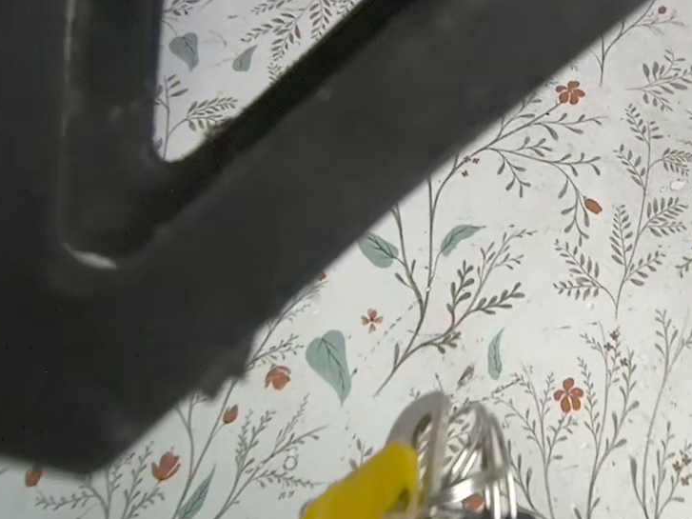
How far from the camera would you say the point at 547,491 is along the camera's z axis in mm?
280

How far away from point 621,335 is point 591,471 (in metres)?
0.064

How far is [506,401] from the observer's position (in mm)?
301

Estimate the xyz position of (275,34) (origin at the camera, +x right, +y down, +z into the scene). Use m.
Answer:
(-0.044, -0.140, 0.434)

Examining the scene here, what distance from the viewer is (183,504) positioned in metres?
0.309

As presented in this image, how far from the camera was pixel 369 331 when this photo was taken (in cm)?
32.9

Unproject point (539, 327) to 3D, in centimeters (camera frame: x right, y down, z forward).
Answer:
(9.7, 3.2, 31.3)

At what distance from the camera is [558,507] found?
10.90 inches

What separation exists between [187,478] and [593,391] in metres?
0.184

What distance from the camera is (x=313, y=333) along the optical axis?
33.3 centimetres

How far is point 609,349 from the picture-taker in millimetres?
302

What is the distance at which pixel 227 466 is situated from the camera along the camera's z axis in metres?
0.313

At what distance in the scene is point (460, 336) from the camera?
0.319m

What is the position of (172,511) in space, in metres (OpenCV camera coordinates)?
(-0.067, 0.098, 0.309)
